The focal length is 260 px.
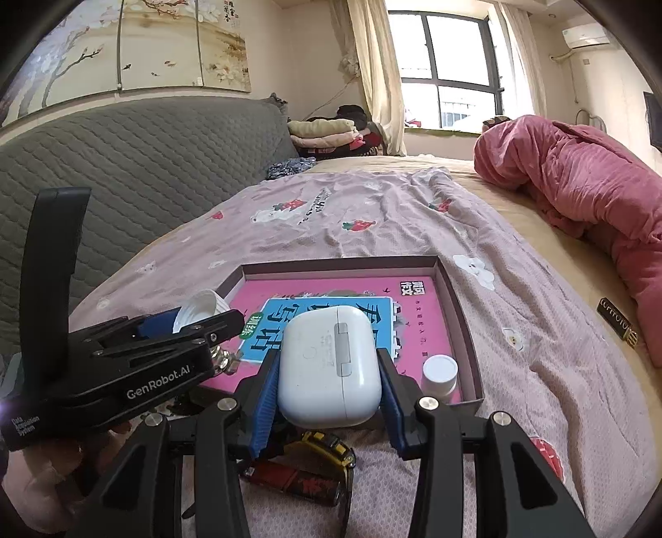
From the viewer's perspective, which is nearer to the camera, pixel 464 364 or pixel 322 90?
pixel 464 364

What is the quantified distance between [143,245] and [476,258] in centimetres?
89.0

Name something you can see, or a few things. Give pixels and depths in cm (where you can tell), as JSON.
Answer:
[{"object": "headboard", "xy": [124, 166]}, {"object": "tape measure", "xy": [331, 449], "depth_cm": 15.0}, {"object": "earbud case", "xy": [329, 366], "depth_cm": 9.7}, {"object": "small bottle", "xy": [440, 375], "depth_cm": 15.4}]

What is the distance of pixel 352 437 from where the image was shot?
18.1 centimetres

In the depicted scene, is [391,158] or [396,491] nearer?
[396,491]

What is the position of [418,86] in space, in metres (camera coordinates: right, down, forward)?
(1.183, -2.688, 2.401)

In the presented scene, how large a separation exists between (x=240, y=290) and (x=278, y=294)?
7.1 centimetres

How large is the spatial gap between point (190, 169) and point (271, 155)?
27.49 inches

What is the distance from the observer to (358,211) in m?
0.606

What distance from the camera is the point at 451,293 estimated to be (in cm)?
26.3

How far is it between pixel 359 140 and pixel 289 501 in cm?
205.8

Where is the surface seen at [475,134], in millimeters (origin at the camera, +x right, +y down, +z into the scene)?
(1651, -1754, 2121)

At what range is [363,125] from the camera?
209.0 cm

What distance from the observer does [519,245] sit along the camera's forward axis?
1.328 feet

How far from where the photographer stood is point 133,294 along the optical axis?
1.305ft

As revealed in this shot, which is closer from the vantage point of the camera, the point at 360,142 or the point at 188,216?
the point at 188,216

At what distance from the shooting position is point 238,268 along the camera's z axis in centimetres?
38.7

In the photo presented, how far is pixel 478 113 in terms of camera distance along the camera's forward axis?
2.400m
